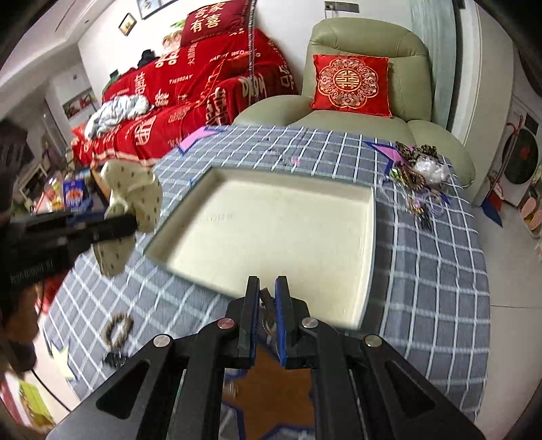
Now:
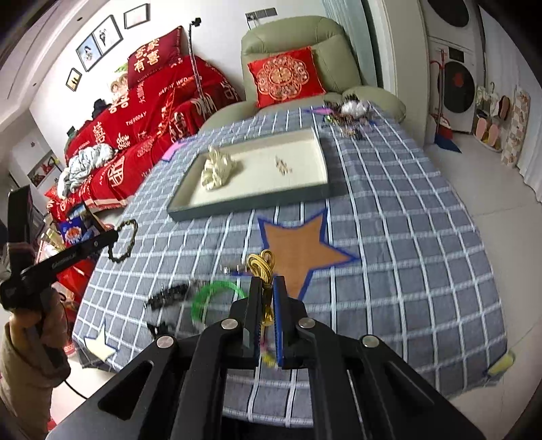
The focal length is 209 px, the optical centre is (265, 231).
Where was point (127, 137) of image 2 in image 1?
[167, 95]
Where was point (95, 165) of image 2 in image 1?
[127, 116]
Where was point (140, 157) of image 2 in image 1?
[170, 124]
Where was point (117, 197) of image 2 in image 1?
[139, 155]
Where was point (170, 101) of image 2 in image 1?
[216, 72]
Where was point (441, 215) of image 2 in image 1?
[458, 389]
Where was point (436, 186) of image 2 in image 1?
[476, 342]
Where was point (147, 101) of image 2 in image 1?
[196, 64]
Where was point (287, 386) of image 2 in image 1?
out of view
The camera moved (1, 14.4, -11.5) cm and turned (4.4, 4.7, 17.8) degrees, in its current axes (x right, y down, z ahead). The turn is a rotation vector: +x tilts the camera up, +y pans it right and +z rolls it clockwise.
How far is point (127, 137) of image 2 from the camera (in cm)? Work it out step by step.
In image 1: (167, 95)
Lens distortion: too large to triangulate
Estimated depth ≈ 158.7 cm
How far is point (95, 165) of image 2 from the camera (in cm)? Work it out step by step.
In image 1: (127, 116)
Lens distortion: too large to triangulate
Estimated depth ≈ 154.1 cm
